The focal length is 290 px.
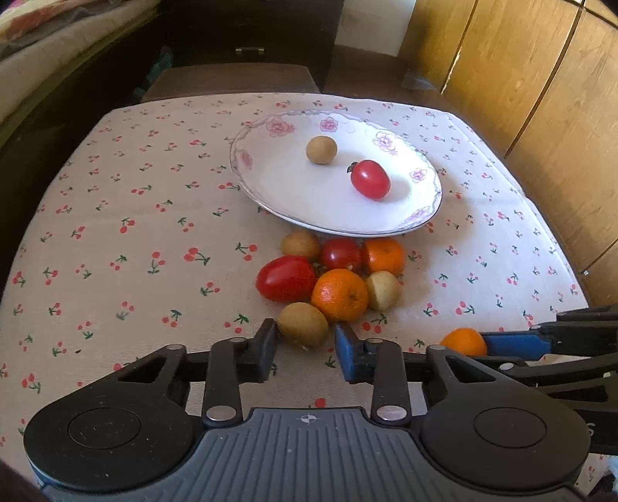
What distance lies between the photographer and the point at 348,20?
965 millimetres

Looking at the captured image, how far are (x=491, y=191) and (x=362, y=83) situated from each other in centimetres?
103.9

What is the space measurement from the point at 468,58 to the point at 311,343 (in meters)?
1.103

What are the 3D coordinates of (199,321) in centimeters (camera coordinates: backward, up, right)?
(-16.6, -3.7, -6.7)

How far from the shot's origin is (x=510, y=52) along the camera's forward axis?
21.05 inches

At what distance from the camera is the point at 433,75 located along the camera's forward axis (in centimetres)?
92.9

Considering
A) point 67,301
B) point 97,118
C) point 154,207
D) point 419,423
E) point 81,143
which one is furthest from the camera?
point 97,118

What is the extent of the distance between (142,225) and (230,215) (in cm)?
7.2

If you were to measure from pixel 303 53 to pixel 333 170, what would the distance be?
0.793 meters

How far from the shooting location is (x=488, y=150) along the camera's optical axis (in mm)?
369

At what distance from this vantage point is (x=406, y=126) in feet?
1.201

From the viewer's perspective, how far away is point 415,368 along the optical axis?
0.301 feet

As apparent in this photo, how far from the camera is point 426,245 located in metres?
0.233

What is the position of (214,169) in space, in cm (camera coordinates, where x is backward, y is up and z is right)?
(-25.0, 8.5, -8.6)

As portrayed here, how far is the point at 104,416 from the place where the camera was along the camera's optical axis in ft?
0.161

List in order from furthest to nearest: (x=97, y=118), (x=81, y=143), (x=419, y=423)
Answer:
(x=97, y=118)
(x=81, y=143)
(x=419, y=423)

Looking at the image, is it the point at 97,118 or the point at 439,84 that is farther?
the point at 439,84

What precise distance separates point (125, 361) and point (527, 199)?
0.467 metres

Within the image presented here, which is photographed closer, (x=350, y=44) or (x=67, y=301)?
(x=67, y=301)

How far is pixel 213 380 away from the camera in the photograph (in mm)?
74

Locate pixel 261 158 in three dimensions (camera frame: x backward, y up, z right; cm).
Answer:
(-24.6, 9.1, -4.1)

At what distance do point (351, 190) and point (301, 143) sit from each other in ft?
0.255

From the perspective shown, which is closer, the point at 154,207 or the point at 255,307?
the point at 255,307
